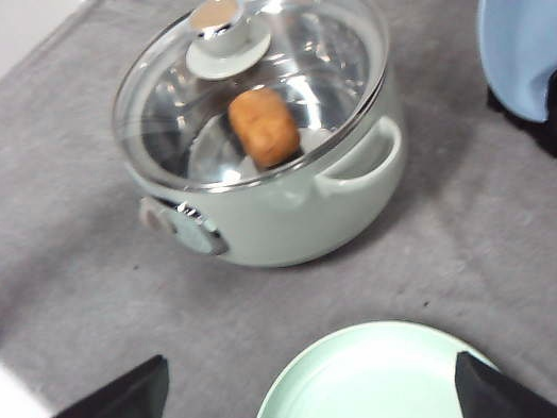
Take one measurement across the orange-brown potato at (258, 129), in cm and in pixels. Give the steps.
True size ≈ 5.0 cm
Edge pixels: (240, 139), (288, 113)
Size in the image = √((288 − 240)² + (139 − 113)²) = 55 px
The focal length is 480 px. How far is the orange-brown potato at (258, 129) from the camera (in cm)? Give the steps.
Depth = focal length × true size ÷ size in the image = 480 × 5.0 ÷ 55 = 43.6 cm
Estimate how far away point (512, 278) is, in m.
0.400
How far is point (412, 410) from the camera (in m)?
0.360
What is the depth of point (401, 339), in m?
0.382
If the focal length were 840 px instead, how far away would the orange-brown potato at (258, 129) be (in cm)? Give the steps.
Depth = focal length × true size ÷ size in the image = 840 × 5.0 ÷ 55 = 76.4 cm
